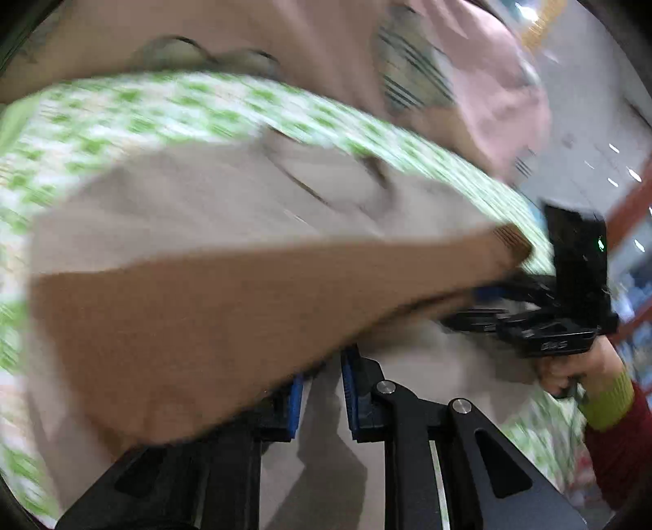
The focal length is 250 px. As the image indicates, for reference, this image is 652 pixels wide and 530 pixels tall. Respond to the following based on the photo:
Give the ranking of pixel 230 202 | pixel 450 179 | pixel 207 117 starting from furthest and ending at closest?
pixel 450 179 → pixel 207 117 → pixel 230 202

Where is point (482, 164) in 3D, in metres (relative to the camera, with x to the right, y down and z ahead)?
(0.408, -0.273, 0.496)

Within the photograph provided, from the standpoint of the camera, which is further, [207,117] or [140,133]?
[207,117]

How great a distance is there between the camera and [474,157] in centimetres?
46.9

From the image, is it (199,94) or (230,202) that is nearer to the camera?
(230,202)

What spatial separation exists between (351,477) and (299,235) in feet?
0.518

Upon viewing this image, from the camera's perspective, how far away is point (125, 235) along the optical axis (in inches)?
4.49

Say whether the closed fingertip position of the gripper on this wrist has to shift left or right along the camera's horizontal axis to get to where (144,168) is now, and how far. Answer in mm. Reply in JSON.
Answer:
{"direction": "left", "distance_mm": 120}

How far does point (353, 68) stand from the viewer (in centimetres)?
26.9

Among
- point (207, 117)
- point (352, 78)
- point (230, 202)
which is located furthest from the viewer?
point (352, 78)

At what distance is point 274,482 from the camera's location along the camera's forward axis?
3.39 inches

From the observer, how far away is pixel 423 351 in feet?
0.548

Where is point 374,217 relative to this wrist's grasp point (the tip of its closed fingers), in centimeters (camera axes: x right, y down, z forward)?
(4.6, -8.3, 8.1)

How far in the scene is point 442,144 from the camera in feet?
1.401

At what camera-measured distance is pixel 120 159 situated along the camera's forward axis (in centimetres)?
13.9

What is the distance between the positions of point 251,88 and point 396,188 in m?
0.210

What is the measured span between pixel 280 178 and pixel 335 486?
21.0 centimetres

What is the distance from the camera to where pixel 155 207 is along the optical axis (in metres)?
0.126

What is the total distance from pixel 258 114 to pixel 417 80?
0.908 feet

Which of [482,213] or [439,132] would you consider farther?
[439,132]

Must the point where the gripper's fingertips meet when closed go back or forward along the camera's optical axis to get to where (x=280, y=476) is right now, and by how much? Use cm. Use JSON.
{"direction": "back", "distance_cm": 4.1}

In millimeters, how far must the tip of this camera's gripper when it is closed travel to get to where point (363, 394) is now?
55

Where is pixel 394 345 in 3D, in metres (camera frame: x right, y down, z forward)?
(0.050, 0.049, 0.161)

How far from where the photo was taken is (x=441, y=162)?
0.384 metres

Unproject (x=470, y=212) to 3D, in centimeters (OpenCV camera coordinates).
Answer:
(20.7, -8.4, 29.8)

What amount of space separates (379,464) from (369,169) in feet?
0.818

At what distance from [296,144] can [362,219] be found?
0.301ft
